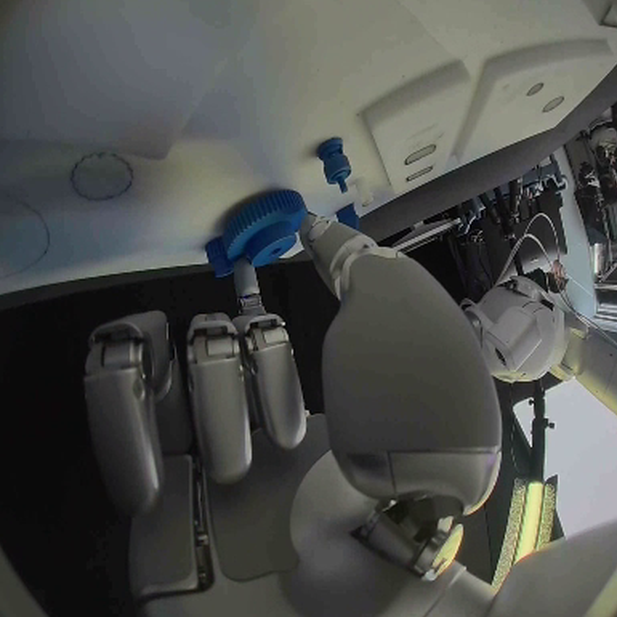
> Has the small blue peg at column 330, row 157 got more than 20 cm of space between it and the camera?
no
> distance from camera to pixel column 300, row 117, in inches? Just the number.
2.9
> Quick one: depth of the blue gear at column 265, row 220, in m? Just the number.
0.123
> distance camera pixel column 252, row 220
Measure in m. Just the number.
0.120
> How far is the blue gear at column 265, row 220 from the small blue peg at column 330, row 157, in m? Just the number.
0.049
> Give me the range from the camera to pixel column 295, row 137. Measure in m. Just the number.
0.083
